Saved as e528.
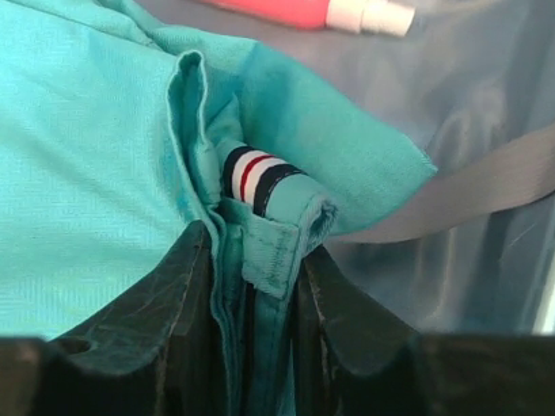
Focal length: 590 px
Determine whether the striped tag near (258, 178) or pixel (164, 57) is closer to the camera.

The striped tag near (258, 178).

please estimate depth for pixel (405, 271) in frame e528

Approximately 22.3 cm.

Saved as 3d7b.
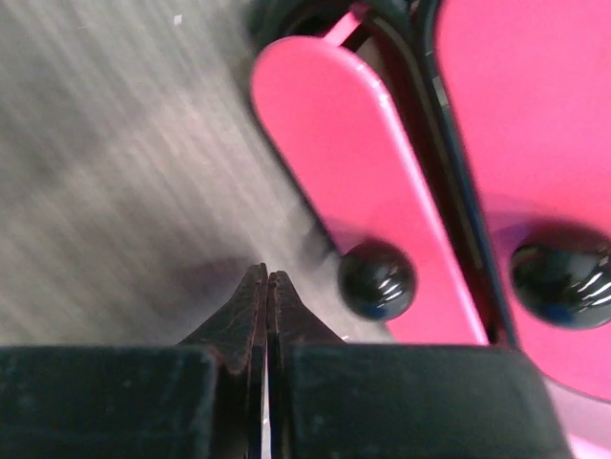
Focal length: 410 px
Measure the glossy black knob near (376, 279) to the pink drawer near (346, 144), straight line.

Approximately 5.2 cm.

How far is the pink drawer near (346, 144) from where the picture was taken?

Approximately 13.4 cm.

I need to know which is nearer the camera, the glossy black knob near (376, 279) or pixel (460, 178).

Pixel (460, 178).

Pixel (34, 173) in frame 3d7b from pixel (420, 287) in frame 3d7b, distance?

Approximately 13.8 cm.

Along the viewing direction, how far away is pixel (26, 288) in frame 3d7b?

Approximately 10.1 cm.

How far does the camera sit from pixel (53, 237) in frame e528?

Approximately 15.9 cm.

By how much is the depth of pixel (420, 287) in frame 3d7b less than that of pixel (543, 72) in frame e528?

3.2 cm.

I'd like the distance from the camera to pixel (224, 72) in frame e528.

Approximately 15.8 cm.

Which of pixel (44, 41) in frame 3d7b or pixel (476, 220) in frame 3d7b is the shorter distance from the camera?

Pixel (44, 41) in frame 3d7b.

